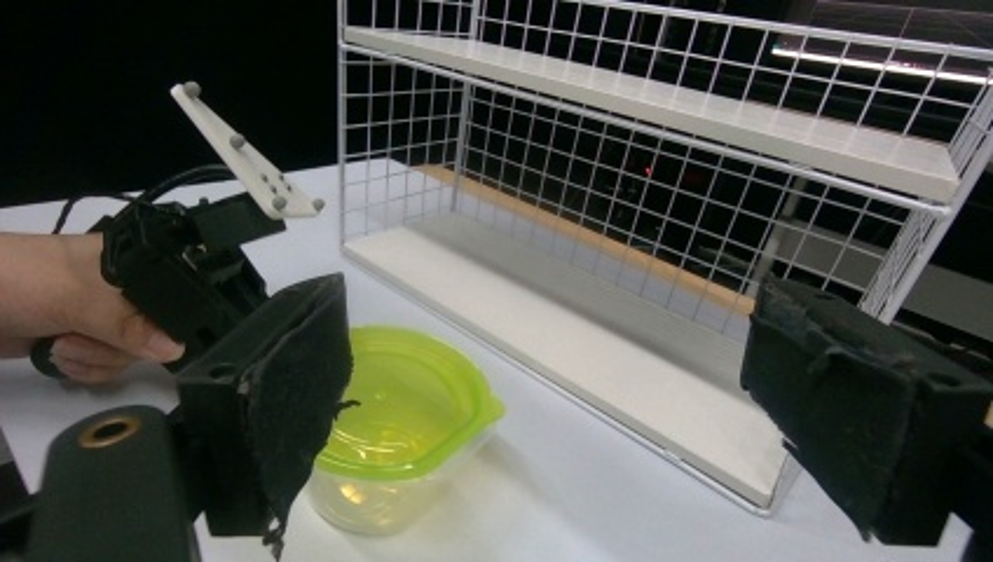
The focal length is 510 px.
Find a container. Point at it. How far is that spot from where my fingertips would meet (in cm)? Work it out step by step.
Where the fingertips would meet: at (535, 310), depth: about 11.2 cm
Container: at (418, 422), depth: about 23.7 cm
Forward = object depth - fingertip depth = 23.7 - 11.2 = 12.5 cm
Right of the fingertips: about -4.5 cm
Down from the fingertips: about 6.0 cm
Total distance = sqrt(forward^2 + right^2 + down^2) = sqrt(12.5^2 + (-4.5)^2 + 6.0^2) = 14.6 cm
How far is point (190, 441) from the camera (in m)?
0.061
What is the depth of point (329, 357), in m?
0.083
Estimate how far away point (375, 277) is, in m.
0.459
